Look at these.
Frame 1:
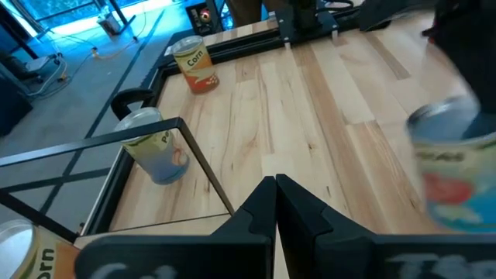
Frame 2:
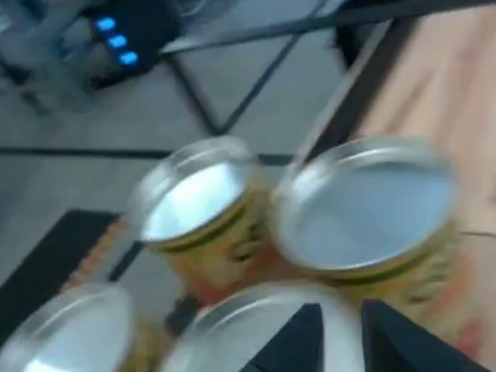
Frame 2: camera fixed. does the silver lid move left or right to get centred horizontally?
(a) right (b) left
b
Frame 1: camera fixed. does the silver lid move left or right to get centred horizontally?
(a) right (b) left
b
